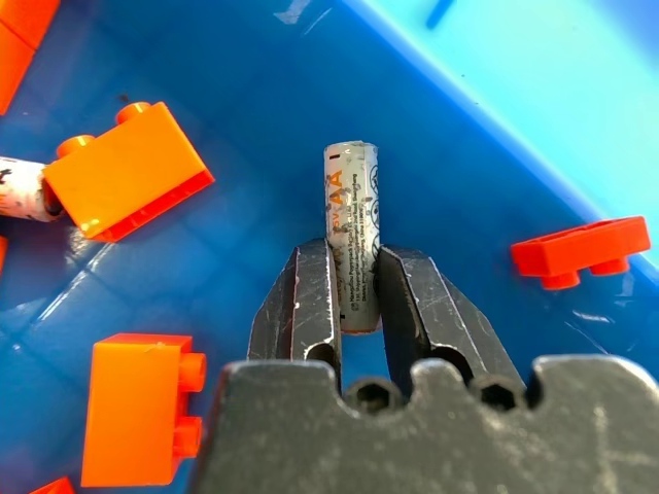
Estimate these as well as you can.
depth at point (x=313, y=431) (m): 0.047
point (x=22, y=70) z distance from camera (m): 0.098
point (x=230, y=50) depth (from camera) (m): 0.104
